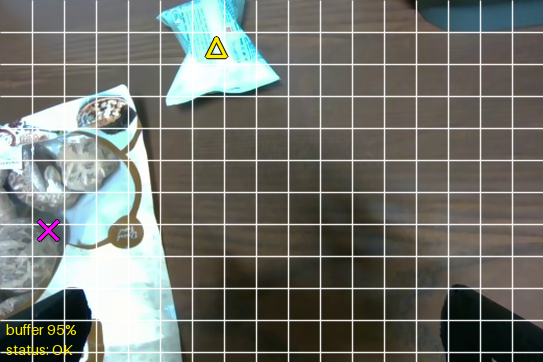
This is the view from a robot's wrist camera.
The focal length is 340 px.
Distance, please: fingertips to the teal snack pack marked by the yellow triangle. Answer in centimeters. 21.7 cm
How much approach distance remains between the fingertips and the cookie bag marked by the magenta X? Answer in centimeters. 11.4 cm
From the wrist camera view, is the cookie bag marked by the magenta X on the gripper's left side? yes
